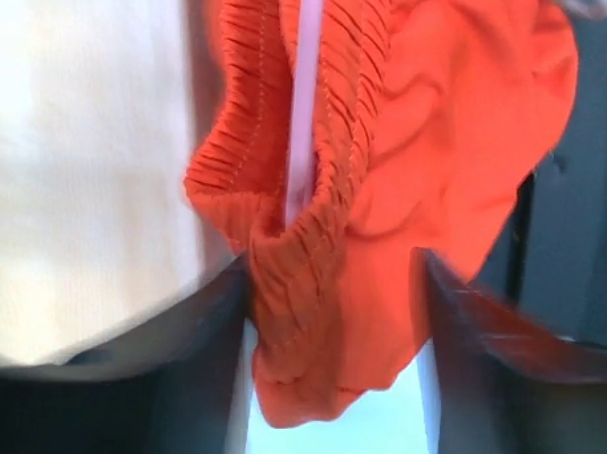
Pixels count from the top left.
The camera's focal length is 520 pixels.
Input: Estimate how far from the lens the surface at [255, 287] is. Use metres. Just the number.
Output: 0.130
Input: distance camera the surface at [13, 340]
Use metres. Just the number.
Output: 0.404
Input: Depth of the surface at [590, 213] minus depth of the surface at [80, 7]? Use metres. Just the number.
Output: -0.044
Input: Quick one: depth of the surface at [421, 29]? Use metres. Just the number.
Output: 0.178
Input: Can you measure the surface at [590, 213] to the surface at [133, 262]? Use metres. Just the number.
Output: 0.297
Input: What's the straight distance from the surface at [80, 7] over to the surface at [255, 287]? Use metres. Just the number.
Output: 0.291
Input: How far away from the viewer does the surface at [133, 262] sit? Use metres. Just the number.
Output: 0.368
